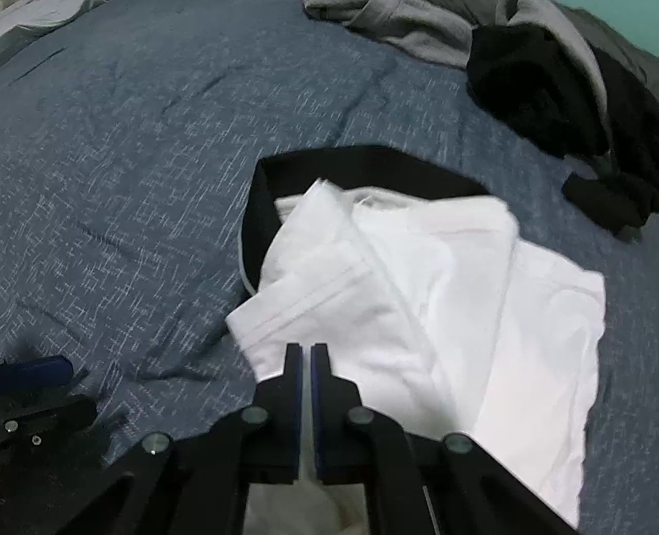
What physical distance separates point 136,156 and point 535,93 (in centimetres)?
41.5

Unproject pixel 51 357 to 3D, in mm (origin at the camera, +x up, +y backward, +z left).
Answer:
(-52, -122, 157)

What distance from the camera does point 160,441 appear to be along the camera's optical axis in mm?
59

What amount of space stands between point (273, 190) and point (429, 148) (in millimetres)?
159

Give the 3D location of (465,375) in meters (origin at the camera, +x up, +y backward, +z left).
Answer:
(-0.054, -0.142, -0.069)

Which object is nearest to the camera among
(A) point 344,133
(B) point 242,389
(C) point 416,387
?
(C) point 416,387

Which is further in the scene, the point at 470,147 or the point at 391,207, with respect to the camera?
the point at 470,147

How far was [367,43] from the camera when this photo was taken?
376 mm

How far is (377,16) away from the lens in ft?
1.176

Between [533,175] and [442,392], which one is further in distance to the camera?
[533,175]

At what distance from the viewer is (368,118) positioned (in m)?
0.266

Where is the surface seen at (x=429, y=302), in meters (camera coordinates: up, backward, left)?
(-0.018, -0.157, -0.052)

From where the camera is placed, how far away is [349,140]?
0.805 ft

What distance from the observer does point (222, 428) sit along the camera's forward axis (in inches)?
2.67

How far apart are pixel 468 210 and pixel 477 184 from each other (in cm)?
2.7

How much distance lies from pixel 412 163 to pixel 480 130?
0.167 m

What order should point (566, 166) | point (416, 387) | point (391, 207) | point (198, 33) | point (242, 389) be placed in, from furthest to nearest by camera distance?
1. point (198, 33)
2. point (566, 166)
3. point (391, 207)
4. point (242, 389)
5. point (416, 387)

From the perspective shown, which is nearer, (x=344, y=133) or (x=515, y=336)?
(x=515, y=336)

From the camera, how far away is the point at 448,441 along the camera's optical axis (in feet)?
0.213

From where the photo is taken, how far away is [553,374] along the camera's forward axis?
151 mm

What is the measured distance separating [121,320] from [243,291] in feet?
0.265

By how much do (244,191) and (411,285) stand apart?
0.411ft

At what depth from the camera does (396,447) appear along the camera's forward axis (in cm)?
6.3
